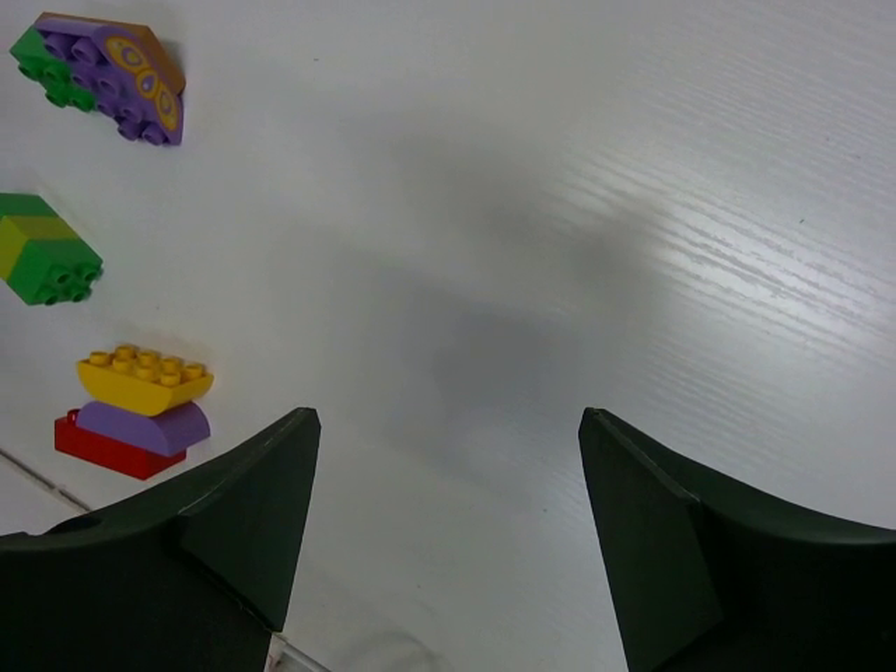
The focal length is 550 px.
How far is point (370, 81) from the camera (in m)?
0.251
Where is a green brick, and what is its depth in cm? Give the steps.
Location: (53, 272)
Edges: (54, 240), (54, 303)
Apparent size = 303 − 240 = 63 px
Actual size ≈ 3.5 cm
Depth = focal length × actual size ÷ apparent size = 550 × 3.5 ÷ 63 = 30.6 cm
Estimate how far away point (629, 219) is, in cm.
23.1
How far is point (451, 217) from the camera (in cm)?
25.2
